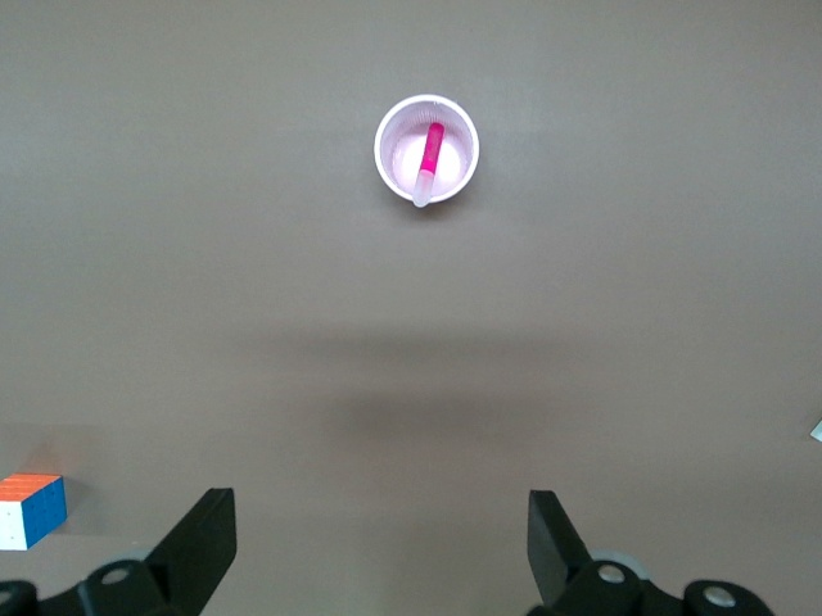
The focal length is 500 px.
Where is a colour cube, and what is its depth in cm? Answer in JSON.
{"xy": [32, 507], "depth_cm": 56.3}
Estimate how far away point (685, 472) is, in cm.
56.9
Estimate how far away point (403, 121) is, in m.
0.457
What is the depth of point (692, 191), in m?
0.514
